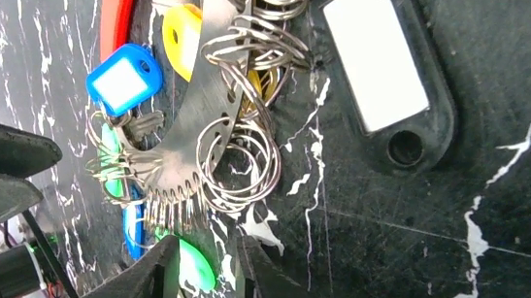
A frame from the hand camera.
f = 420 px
* **the blue tag at (124, 82) from gripper fingertips (centimetres):** 7.4
* **distance, fingertips to the yellow tag at (182, 18) (centimetres):** 7.5
